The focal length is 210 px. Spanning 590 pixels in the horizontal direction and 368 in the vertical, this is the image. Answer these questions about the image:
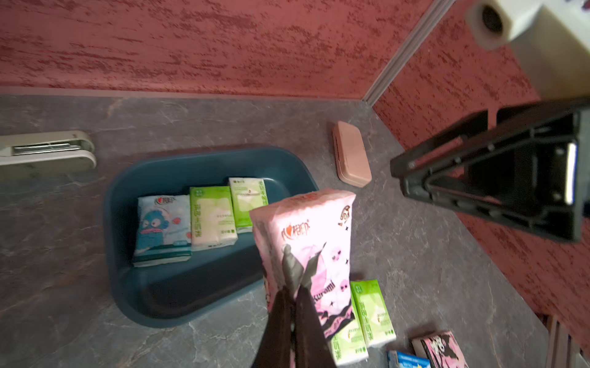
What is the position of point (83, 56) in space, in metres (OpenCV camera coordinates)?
(-0.310, -0.175, 0.306)

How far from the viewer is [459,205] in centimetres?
12.8

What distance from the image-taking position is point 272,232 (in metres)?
0.08

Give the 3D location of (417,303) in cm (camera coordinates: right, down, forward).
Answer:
(21.6, 19.7, 35.9)

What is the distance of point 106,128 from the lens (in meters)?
0.30

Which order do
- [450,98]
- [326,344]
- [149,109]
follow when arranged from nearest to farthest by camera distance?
[326,344], [149,109], [450,98]

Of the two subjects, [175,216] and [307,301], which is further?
[175,216]

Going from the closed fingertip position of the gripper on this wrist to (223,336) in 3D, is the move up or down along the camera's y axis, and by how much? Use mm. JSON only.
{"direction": "down", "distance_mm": 109}

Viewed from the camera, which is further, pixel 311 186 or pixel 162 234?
pixel 311 186

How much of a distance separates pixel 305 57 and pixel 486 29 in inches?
16.66

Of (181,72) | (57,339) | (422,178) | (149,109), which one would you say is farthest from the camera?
(181,72)

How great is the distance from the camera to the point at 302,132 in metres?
0.48

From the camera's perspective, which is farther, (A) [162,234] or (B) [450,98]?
(B) [450,98]

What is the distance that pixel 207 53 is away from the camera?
1.264 feet

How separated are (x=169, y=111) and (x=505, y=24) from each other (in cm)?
41.2

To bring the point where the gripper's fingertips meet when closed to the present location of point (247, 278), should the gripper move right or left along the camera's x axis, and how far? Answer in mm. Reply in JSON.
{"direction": "left", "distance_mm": 58}

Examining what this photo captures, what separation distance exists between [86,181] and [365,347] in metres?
0.39

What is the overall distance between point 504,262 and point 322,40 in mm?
712

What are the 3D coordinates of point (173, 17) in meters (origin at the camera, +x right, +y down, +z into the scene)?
(-0.184, -0.239, 0.321)

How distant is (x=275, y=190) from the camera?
1.169 feet

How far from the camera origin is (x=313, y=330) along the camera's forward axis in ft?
0.23

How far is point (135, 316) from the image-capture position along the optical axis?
160 millimetres

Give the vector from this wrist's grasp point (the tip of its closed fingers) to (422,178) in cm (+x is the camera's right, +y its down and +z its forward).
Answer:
(8.4, -5.3, 4.0)

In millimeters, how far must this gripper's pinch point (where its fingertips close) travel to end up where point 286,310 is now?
17

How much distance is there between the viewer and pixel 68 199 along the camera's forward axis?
0.773ft

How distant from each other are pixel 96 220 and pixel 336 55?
57.6 centimetres

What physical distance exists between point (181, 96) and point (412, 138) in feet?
2.18
